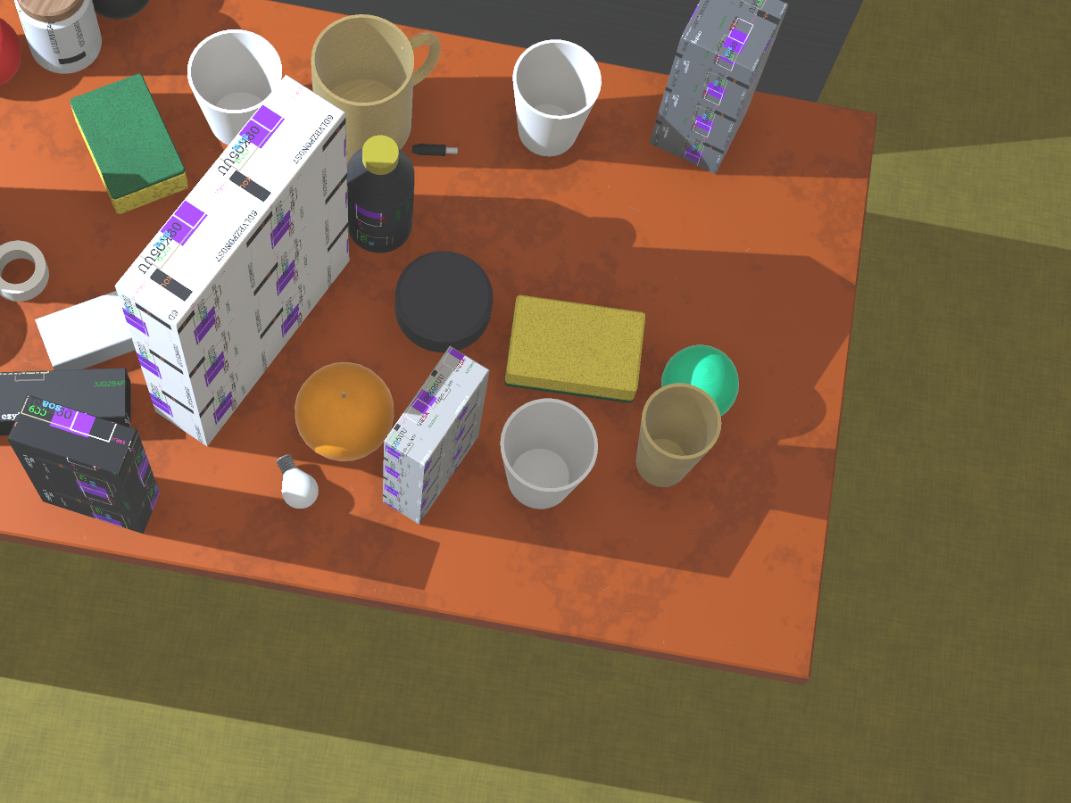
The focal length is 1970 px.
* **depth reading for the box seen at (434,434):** 1.52 m.
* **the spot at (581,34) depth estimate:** 2.28 m.
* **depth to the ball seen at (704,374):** 1.66 m.
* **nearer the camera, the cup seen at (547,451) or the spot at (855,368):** The cup seen at (547,451).
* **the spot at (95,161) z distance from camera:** 1.71 m.
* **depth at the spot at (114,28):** 1.80 m.
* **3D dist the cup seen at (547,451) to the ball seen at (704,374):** 0.15 m.
